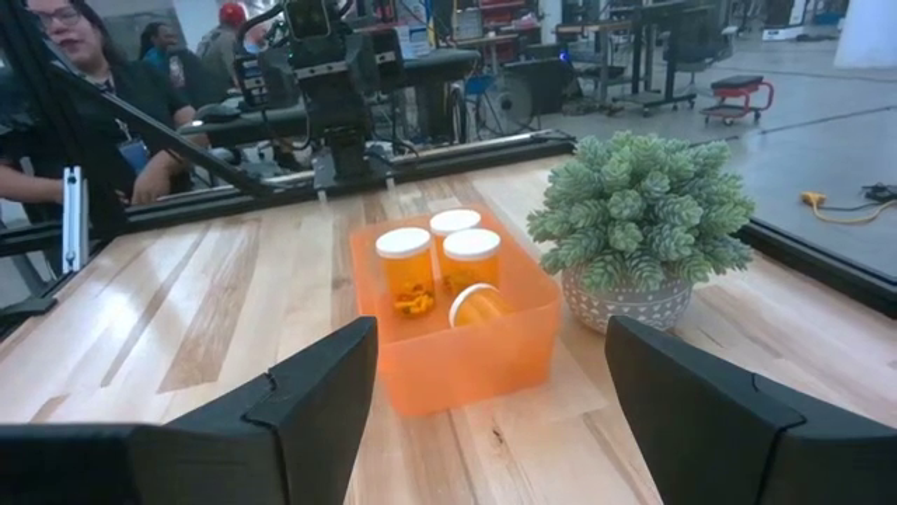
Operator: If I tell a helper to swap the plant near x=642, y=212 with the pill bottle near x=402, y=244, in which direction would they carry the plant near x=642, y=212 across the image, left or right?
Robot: left
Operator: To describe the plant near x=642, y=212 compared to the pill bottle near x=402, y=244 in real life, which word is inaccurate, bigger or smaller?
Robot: smaller
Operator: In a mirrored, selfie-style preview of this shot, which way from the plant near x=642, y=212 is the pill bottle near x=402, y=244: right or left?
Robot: right
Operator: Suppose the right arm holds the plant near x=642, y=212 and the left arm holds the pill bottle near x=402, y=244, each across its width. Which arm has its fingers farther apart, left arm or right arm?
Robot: right arm
